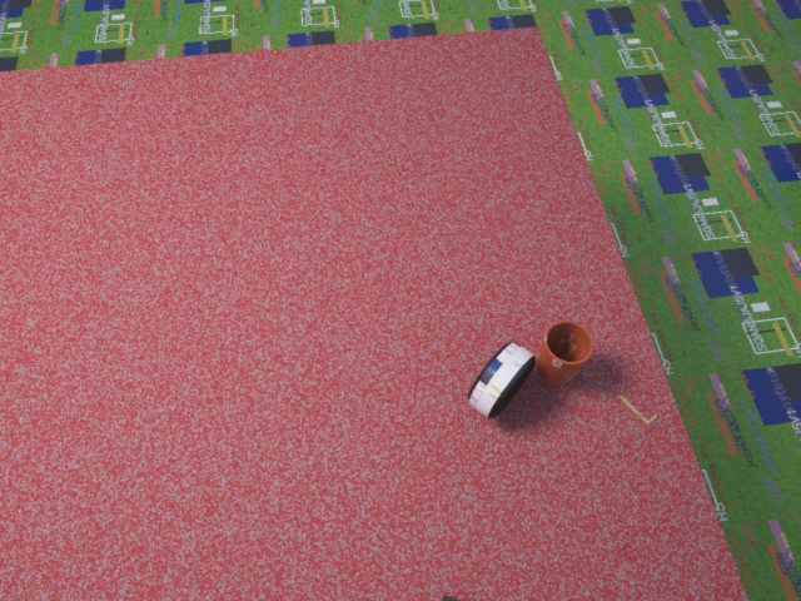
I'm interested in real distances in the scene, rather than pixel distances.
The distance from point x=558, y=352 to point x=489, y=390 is 135 millimetres.
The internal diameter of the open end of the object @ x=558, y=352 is 47 millimetres.
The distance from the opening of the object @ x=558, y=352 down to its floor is 68 millimetres.
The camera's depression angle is 60 deg.
